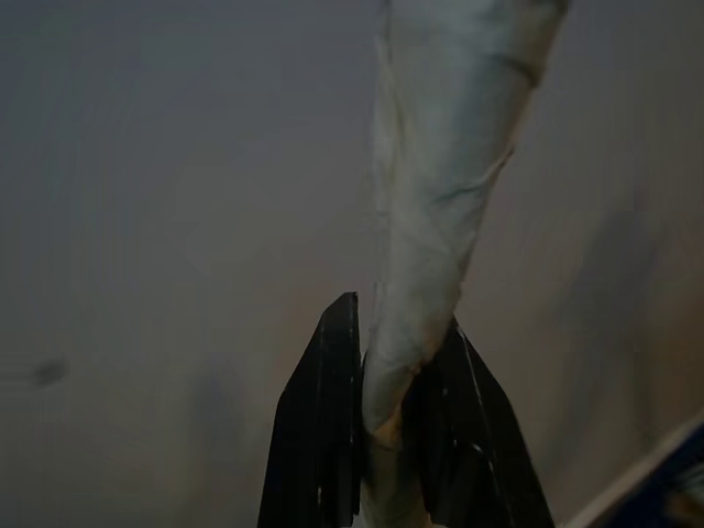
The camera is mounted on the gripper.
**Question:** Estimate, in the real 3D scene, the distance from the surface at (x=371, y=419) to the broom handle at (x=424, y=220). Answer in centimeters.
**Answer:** 3.3 cm

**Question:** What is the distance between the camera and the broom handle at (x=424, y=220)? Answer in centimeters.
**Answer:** 6.3 cm

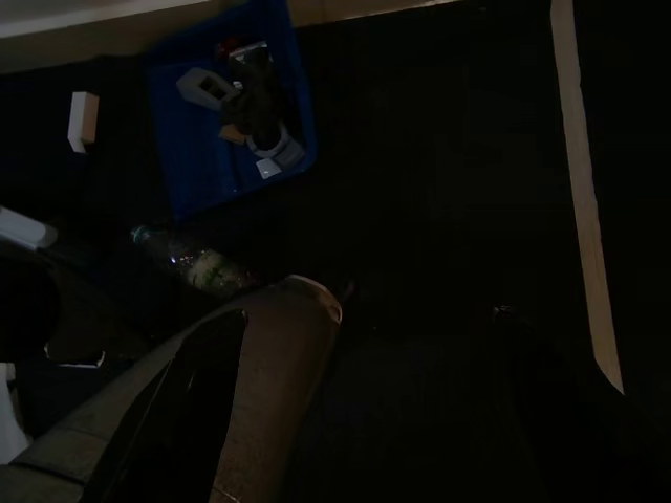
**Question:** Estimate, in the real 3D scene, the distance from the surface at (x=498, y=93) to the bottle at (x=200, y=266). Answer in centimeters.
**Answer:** 49.9 cm

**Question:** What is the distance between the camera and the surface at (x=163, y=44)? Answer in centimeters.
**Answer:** 62.2 cm

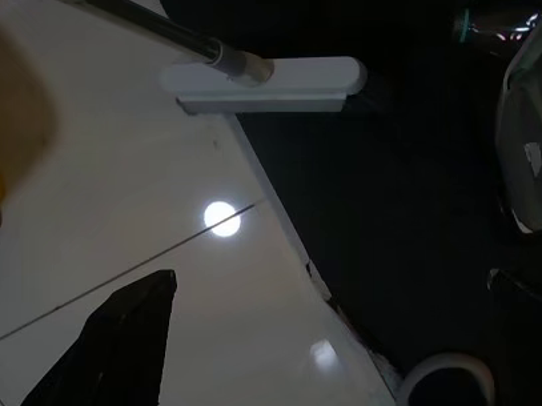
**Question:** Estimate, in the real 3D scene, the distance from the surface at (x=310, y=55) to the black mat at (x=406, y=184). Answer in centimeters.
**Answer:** 16.8 cm

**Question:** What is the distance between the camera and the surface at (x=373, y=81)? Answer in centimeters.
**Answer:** 50.5 cm

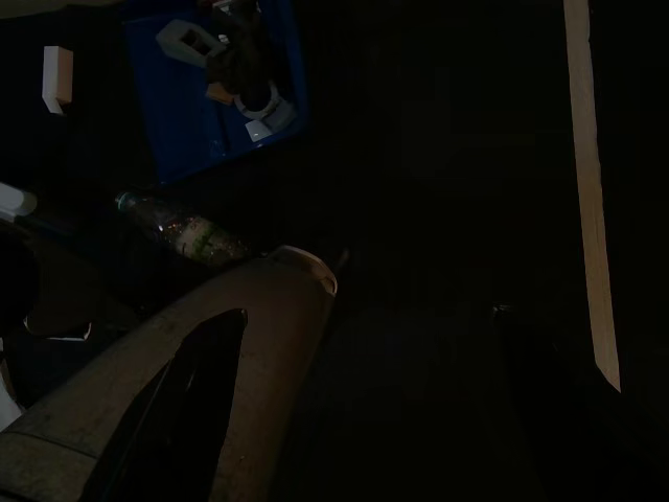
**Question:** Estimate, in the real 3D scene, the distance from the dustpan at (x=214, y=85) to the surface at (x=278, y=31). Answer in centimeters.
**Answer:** 12.2 cm

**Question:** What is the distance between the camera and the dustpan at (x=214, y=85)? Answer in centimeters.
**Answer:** 58.7 cm

